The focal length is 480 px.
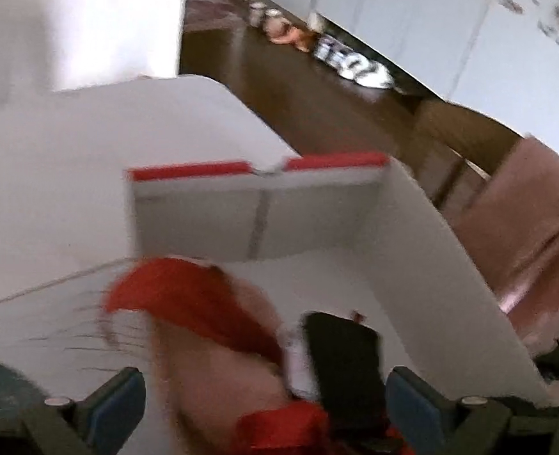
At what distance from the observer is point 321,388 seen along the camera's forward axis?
0.295 meters

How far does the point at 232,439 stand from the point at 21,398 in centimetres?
15.7

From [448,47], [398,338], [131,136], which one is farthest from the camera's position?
[448,47]

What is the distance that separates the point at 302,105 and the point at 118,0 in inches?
43.81

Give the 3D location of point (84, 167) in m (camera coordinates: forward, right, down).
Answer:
(0.459, -0.198, -0.064)

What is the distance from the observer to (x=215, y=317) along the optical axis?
27.8cm

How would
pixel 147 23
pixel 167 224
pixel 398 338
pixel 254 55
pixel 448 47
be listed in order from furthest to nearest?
1. pixel 254 55
2. pixel 448 47
3. pixel 147 23
4. pixel 398 338
5. pixel 167 224

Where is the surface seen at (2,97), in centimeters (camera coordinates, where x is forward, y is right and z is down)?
(113.0, -75.7, -37.1)

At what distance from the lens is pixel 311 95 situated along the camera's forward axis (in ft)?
7.237

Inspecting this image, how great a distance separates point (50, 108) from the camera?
0.518 meters

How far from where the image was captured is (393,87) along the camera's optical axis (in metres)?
2.330

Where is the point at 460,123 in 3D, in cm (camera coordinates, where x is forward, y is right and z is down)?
(68.4, 27.6, -16.1)

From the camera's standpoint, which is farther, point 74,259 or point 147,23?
point 147,23

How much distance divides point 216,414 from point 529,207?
1.763 feet

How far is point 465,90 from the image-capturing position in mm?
1917

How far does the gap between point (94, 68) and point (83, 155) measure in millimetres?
933

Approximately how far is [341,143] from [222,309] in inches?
69.13

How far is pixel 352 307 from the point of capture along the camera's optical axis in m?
0.405

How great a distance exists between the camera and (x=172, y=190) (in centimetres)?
32.9

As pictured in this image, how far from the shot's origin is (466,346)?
322 millimetres

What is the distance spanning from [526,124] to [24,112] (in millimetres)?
1800

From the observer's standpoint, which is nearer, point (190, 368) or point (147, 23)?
point (190, 368)

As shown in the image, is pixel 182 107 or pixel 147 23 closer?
pixel 182 107
